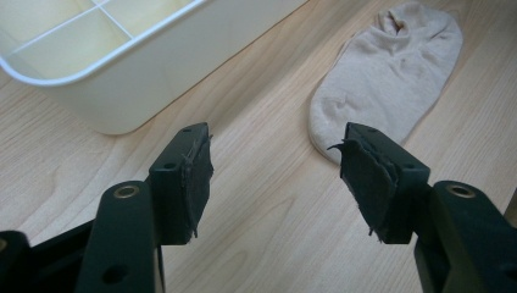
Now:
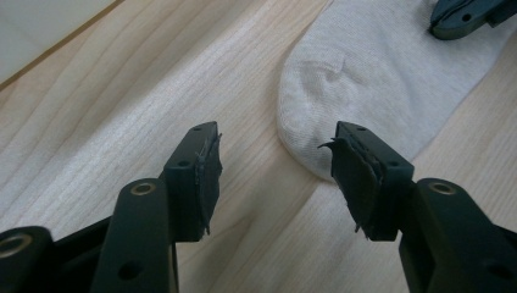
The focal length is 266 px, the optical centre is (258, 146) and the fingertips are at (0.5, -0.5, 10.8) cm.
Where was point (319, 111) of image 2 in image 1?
[334, 125]
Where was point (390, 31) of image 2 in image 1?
[372, 79]
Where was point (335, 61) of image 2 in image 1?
[341, 96]
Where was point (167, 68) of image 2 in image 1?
[239, 111]
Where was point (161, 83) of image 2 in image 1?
[236, 119]
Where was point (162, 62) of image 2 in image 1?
[236, 107]
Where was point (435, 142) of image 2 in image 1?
[407, 142]
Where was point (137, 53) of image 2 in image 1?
[222, 101]
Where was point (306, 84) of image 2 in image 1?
[325, 110]
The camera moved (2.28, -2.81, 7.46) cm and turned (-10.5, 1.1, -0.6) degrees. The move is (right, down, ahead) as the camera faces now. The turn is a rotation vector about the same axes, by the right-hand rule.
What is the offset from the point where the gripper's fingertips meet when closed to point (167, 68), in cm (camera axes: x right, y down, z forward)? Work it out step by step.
In image 1: (239, 111)
Lens distortion: small
With the camera's turn undone = (239, 111) rotated by (10.5, -1.1, 0.6) degrees = (234, 59)
Parallax in x = 234 - 167 = 67 px
Pixels from centre = 234 - 258 = -24 px
Depth = (focal length × move right - pixels from centre × move ahead) / parallax = (266 × 2.28 - (-24) × 7.46) / 67 = (606.48 - (-179.04)) / 67 = 785.52 / 67 = 11.7 cm
Right of the camera = (x - centre x) × depth / focal length = (167 - 258) × 11.7 / 266 = -4.0 cm
Down from the camera = (y - centre y) × depth / focal length = (68 - 146) × 11.7 / 266 = -3.4 cm
Offset = (right, down, depth) - fingertips = (-4.0, -3.4, 11.7) - (0.5, -0.5, 10.8) = (-4.5, -2.9, 0.9) cm
Is that point where the fingertips would close? no
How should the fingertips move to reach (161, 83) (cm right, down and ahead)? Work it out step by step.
In image 1: (236, 119)
Lens distortion: small
With the camera's turn undone = (236, 119) rotated by (10.5, -1.1, 0.6) degrees = (230, 68)
Parallax in x = 230 - 161 = 69 px
Pixels from centre = 230 - 258 = -28 px
Depth = (focal length × move right - pixels from centre × move ahead) / parallax = (266 × 2.28 - (-28) × 7.46) / 69 = (606.48 - (-208.88)) / 69 = 815.36 / 69 = 11.8 cm
Right of the camera = (x - centre x) × depth / focal length = (161 - 258) × 11.8 / 266 = -4.3 cm
Down from the camera = (y - centre y) × depth / focal length = (83 - 146) × 11.8 / 266 = -2.8 cm
Offset = (right, down, depth) - fingertips = (-4.3, -2.8, 11.8) - (0.5, -0.5, 10.8) = (-4.8, -2.3, 1.0) cm
Is that point where the fingertips would close? no
